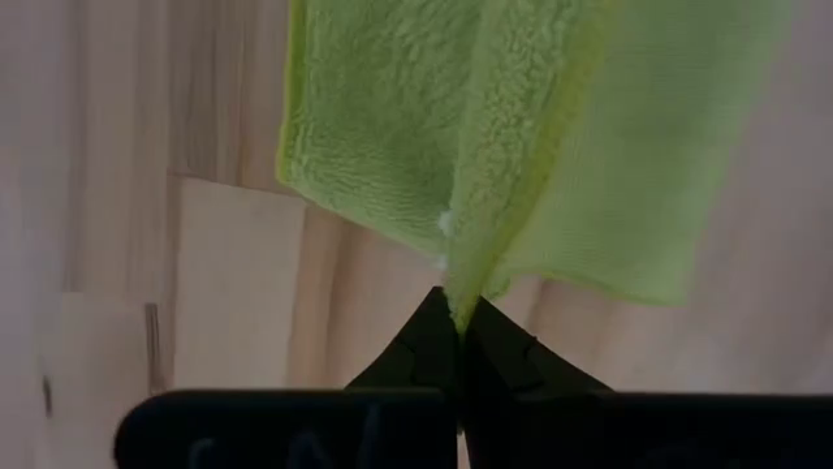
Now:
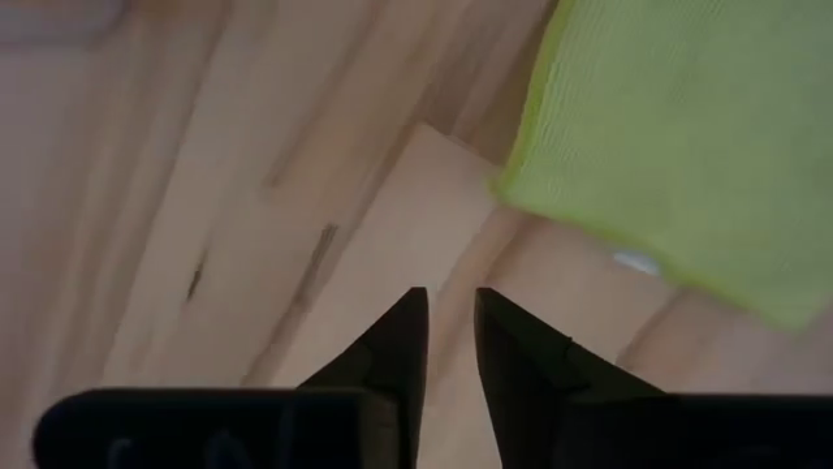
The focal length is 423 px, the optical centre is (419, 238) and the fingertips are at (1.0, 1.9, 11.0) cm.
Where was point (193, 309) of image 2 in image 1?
[59, 422]
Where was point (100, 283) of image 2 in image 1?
out of view
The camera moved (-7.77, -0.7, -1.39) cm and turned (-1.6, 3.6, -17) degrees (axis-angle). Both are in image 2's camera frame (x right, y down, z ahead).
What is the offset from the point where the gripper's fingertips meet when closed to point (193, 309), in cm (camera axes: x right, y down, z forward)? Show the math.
In image 1: (59, 422)
Lens distortion: small
Without the rotation = (59, 422) rotated by (1.6, -3.6, 17) degrees = (-25, 296)
Parallax in x = -25 - 193 = -218 px
Pixels from centre = -25 - 419 = -444 px
Depth = (focal length × move right - pixels from centre × move ahead) / parallax = (423 × (-7.77) - (-444) × (-1.39)) / (-218) = (-3286.71 - 617.16) / (-218) = -3903.87 / (-218) = 17.9 cm
Right of the camera = (x - centre x) × depth / focal length = (193 - 419) × 17.9 / 423 = -9.6 cm
Down from the camera = (y - centre y) × depth / focal length = (309 - 238) × 17.9 / 423 = 3.0 cm
Offset = (right, down, depth) - fingertips = (-9.6, 3.0, 17.9) - (1.0, 1.9, 11.0) = (-10.6, 1.1, 6.9) cm
Between the fingers? no
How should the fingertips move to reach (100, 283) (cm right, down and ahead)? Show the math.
In image 1: out of view, so can't triangulate
Depth by eye ≈ 16.9 cm
Right of the camera ≈ -12.9 cm
Down from the camera ≈ 1.8 cm
Offset = (right, down, depth) - fingertips = (-12.9, 1.8, 16.9) - (1.0, 1.9, 11.0) = (-13.9, -0.1, 5.9) cm
Between the fingers? no
